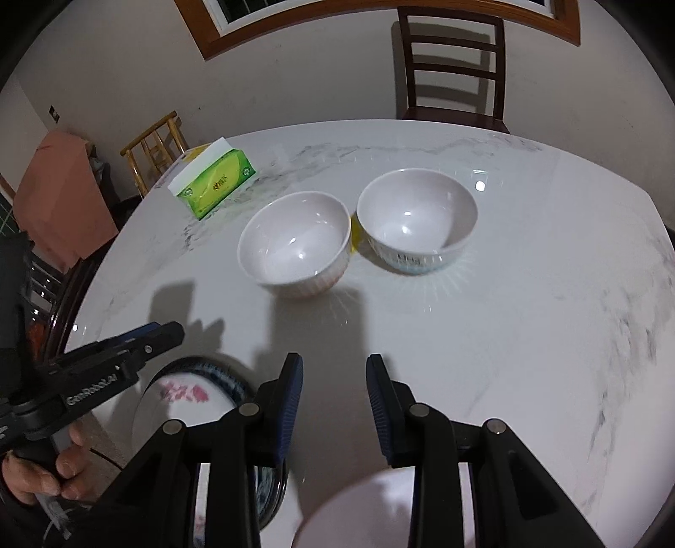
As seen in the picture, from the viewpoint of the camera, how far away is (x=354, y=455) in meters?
0.19

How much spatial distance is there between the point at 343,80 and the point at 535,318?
1.05m

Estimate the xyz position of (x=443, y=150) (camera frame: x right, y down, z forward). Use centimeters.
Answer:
(17.6, -22.7, 34.3)

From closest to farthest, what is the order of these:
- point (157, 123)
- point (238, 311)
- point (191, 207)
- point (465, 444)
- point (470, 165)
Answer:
point (465, 444) < point (238, 311) < point (470, 165) < point (191, 207) < point (157, 123)

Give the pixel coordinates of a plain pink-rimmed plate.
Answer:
(358, 514)

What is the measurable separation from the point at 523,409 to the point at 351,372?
0.543 feet

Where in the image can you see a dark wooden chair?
(451, 63)

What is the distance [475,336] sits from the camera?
209 mm

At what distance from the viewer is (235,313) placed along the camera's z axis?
0.932ft

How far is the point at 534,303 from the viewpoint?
20.5cm

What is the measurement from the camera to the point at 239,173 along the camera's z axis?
396 millimetres

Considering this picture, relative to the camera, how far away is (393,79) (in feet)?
2.37

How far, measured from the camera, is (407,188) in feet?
0.83

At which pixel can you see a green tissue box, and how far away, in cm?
(213, 181), 37.0 cm

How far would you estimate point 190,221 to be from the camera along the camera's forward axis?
40.7cm

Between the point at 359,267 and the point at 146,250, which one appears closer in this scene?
the point at 359,267

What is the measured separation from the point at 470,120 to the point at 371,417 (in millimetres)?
923

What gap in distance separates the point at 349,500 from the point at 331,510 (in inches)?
0.76

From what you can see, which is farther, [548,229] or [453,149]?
[453,149]

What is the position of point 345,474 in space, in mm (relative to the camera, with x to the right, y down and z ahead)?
(11, 154, 180)
